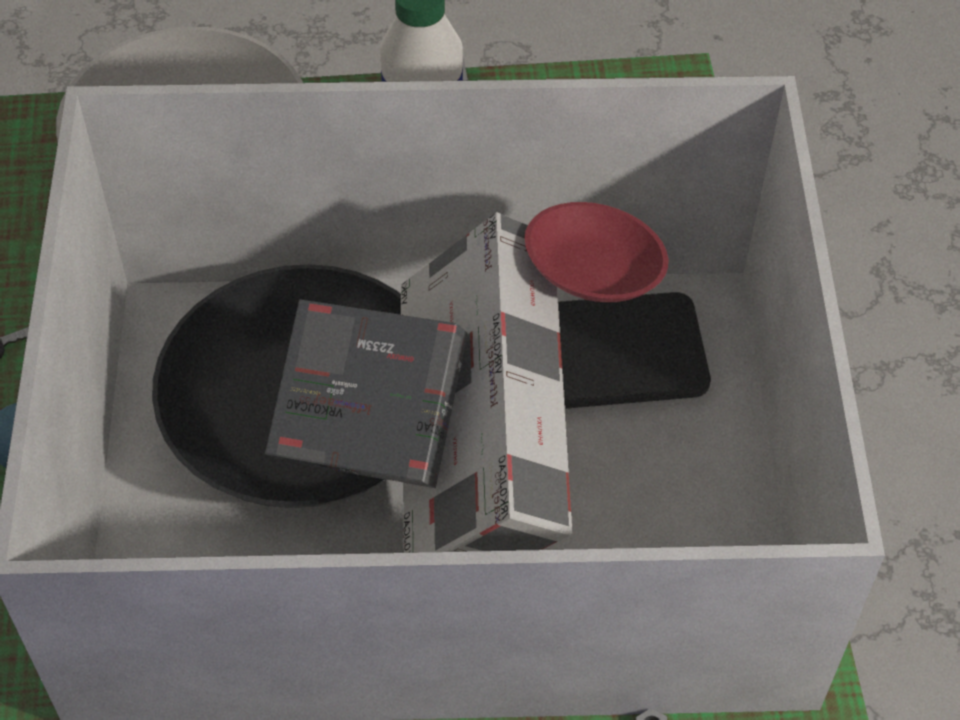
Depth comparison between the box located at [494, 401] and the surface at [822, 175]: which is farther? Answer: surface at [822, 175]
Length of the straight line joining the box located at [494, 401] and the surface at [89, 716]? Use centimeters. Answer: 26.8
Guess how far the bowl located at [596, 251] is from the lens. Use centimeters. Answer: 92.3
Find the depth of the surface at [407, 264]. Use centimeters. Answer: 104.7
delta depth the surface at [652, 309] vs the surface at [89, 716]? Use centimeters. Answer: 15.9
